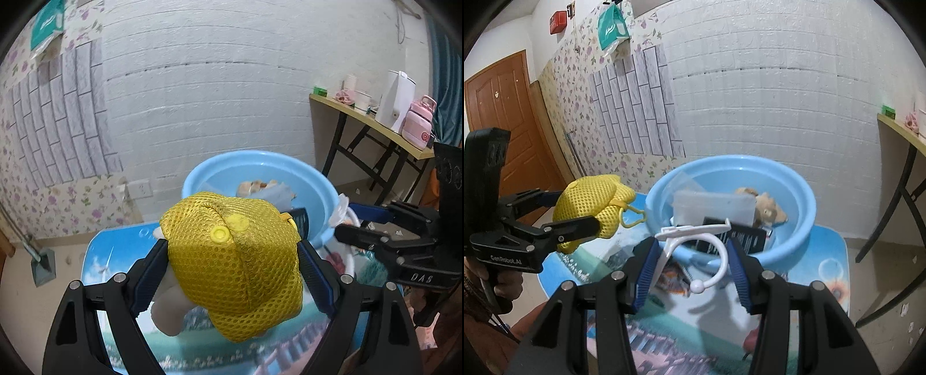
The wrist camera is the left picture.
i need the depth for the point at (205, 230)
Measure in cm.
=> 9.8 cm
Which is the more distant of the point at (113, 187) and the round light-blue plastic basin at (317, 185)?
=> the point at (113, 187)
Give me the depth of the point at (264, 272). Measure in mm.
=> 90 mm
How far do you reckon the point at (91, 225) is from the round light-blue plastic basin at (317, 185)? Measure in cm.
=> 110.3 cm
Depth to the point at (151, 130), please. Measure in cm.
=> 61.3 cm
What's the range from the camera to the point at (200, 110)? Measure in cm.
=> 62.7 cm
